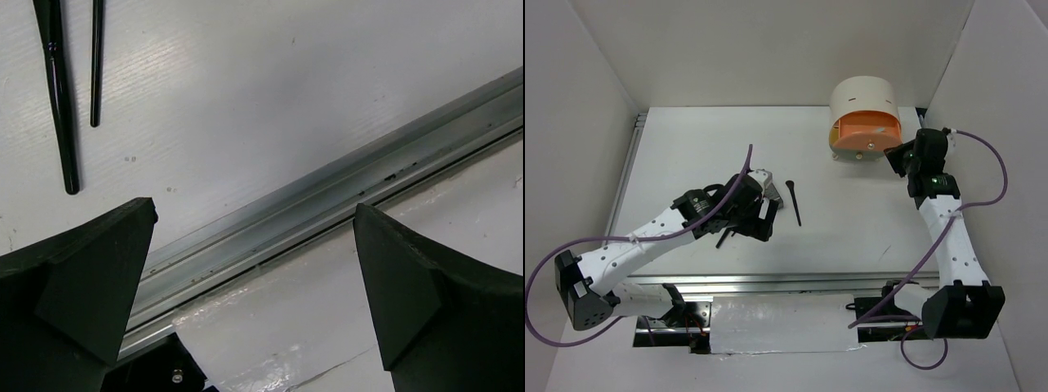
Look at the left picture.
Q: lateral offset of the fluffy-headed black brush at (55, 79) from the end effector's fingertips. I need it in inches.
Should be 5.9 inches left.

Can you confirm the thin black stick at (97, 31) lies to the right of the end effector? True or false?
False

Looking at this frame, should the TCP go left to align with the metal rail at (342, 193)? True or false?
False

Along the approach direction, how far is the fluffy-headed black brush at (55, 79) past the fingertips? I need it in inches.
Something like 5.5 inches.

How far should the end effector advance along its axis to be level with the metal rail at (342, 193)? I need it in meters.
0.128 meters forward.

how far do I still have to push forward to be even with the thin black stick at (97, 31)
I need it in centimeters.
About 16.9 centimeters, forward only.

